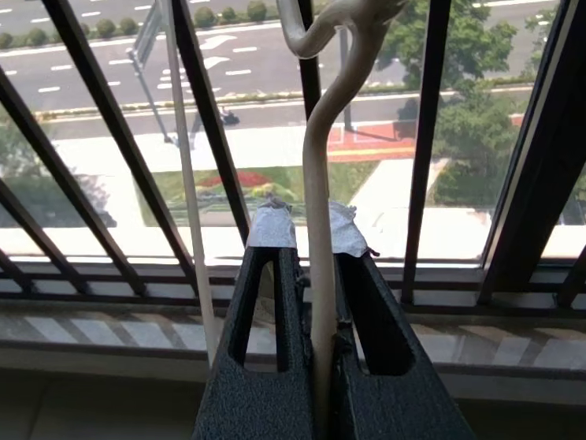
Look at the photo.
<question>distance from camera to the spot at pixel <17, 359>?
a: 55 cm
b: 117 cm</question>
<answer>b: 117 cm</answer>
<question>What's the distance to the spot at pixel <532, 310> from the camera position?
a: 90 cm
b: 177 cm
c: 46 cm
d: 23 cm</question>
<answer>a: 90 cm</answer>
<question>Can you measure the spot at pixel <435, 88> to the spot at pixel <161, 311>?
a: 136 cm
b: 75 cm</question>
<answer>b: 75 cm</answer>
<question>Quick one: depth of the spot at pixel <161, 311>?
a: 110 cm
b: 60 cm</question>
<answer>a: 110 cm</answer>
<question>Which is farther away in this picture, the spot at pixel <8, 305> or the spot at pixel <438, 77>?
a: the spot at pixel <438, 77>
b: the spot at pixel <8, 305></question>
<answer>b: the spot at pixel <8, 305></answer>
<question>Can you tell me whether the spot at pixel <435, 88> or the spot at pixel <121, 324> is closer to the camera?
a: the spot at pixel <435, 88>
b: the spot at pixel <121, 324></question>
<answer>a: the spot at pixel <435, 88></answer>
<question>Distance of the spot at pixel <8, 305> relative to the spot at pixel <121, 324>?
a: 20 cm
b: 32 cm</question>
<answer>b: 32 cm</answer>
